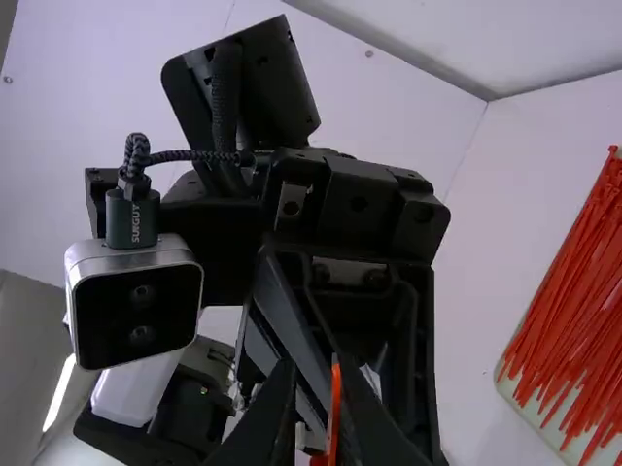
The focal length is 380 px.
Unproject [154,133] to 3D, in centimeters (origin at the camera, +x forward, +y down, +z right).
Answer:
(82.6, -22.7, -34.5)

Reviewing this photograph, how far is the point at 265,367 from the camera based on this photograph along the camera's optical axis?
0.134 metres

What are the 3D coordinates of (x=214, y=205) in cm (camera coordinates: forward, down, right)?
(14.6, -1.2, -3.8)

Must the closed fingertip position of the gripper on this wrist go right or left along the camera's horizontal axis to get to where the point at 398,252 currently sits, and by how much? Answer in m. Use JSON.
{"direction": "right", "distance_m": 0.032}

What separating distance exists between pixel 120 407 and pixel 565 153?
2.231 feet

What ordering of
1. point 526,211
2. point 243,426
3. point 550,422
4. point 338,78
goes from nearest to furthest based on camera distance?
1. point 243,426
2. point 550,422
3. point 526,211
4. point 338,78

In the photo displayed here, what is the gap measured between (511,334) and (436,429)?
1.740 feet

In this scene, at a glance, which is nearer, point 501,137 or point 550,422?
point 550,422

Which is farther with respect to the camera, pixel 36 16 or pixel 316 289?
pixel 36 16

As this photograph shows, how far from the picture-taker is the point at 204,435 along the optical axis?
1.225ft

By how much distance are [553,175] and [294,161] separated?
0.603 metres

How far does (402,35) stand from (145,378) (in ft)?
2.581

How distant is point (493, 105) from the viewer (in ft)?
2.805

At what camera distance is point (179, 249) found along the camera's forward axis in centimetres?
13.5

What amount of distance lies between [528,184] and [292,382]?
687 millimetres

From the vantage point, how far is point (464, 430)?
1.879ft

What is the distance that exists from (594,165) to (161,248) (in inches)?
23.84

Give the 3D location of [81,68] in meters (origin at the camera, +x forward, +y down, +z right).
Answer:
(0.793, -0.356, -0.486)

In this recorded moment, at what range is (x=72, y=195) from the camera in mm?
840

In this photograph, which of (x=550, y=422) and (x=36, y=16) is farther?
(x=36, y=16)

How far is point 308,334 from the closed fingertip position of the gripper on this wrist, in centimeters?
1.8

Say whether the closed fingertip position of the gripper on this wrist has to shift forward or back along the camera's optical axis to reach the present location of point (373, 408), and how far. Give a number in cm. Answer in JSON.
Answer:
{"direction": "back", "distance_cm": 2.9}

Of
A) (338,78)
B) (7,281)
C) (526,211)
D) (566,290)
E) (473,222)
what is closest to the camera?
(566,290)

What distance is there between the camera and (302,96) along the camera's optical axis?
0.194m

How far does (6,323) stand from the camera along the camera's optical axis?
3.095m

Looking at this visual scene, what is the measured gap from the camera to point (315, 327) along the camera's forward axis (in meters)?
0.115

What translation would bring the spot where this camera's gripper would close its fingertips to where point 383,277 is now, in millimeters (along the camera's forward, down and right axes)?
(44, -20, 25)
